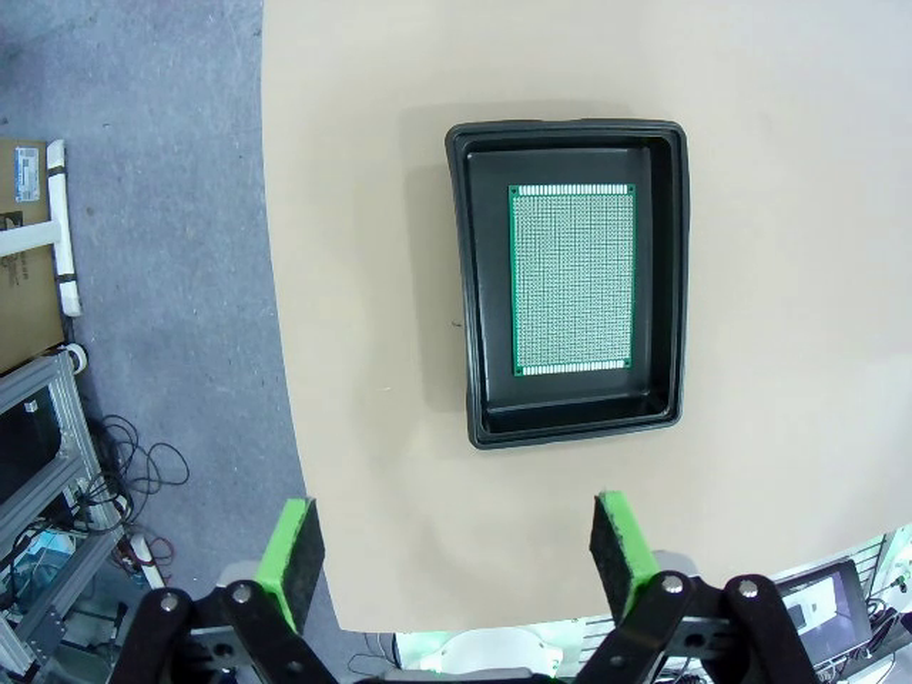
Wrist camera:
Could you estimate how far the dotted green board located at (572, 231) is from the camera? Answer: 30.3 cm
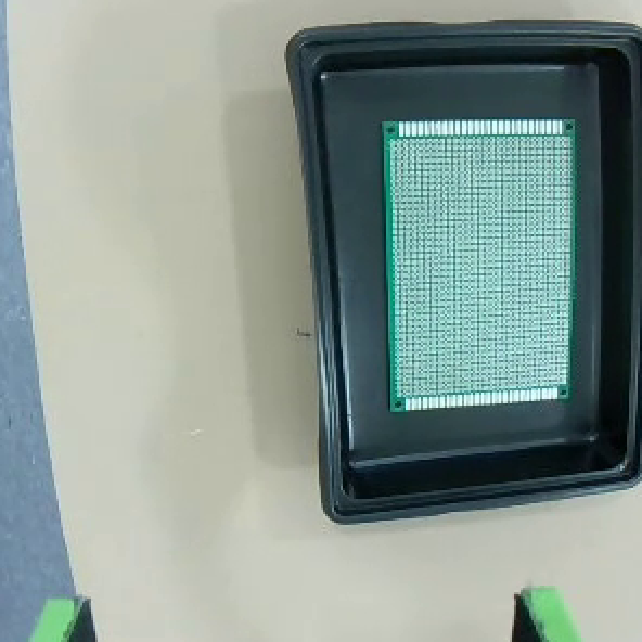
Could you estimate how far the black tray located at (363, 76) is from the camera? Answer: 28.7 cm
